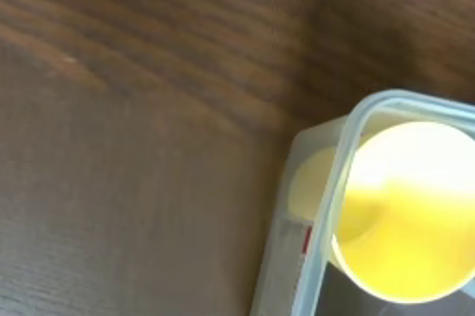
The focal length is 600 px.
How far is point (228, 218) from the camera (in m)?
0.33
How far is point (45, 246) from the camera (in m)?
0.32
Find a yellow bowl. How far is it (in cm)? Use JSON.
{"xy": [422, 200], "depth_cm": 29.3}
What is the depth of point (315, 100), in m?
0.33
